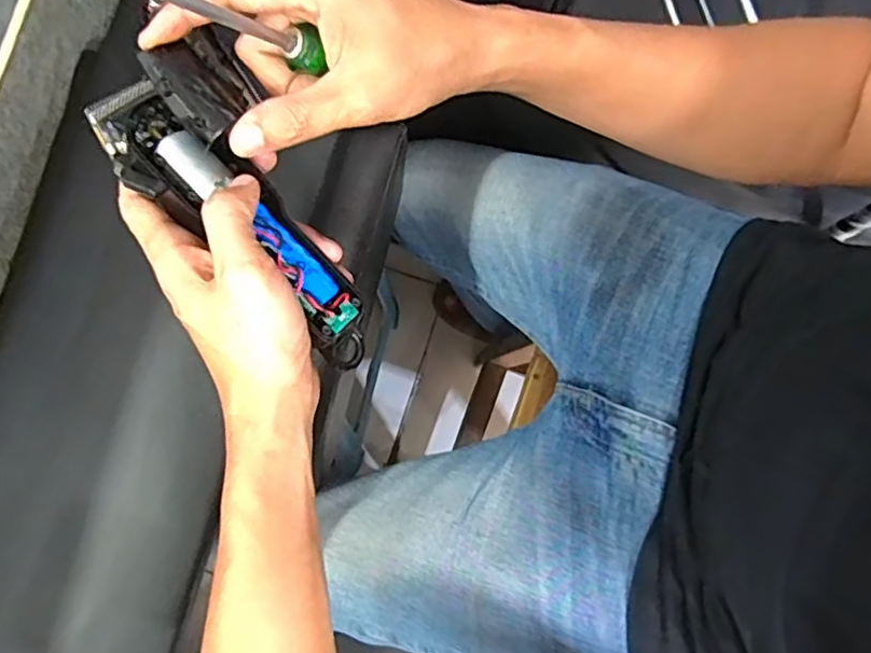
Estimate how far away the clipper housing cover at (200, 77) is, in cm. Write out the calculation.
Edges: (157, 47), (224, 137)
Physical size: about 5.5 cm
Apparent size = sqrt((224 - 157)^2 + (137 - 47)^2) = 112 px
Focal length: about 640 px
Depth = focal length * physical size / apparent size = 640 * 5.5 / 112 = 31.4 cm
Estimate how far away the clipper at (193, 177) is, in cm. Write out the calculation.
Edges: (96, 101), (363, 356)
Physical size: about 18.6 cm
Apparent size = sqrt((363 - 96)^2 + (356 - 101)^2) = 369 px
Depth = focal length * physical size / apparent size = 640 * 18.6 / 369 = 32.3 cm
